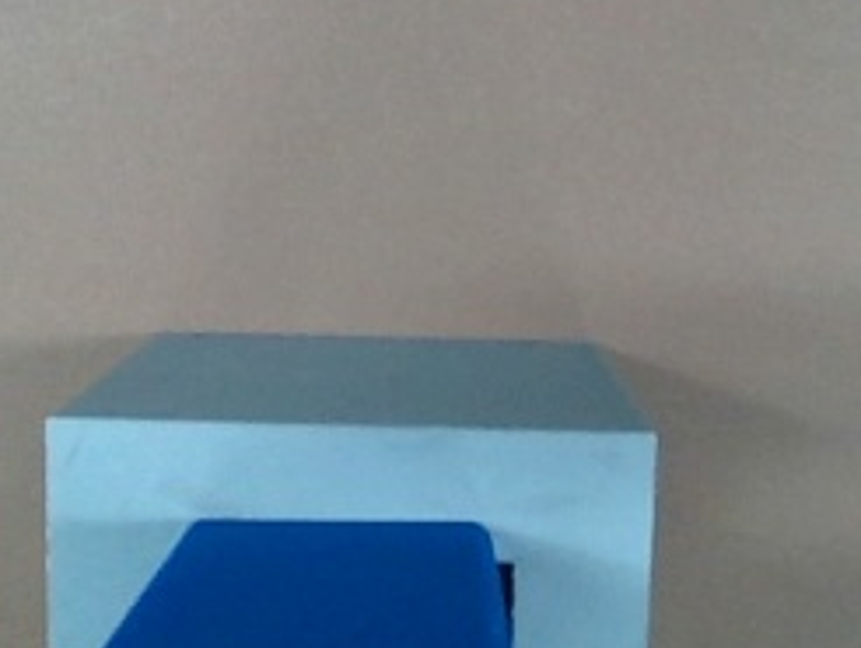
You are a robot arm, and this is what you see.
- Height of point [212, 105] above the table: 0.0 cm
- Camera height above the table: 27.1 cm
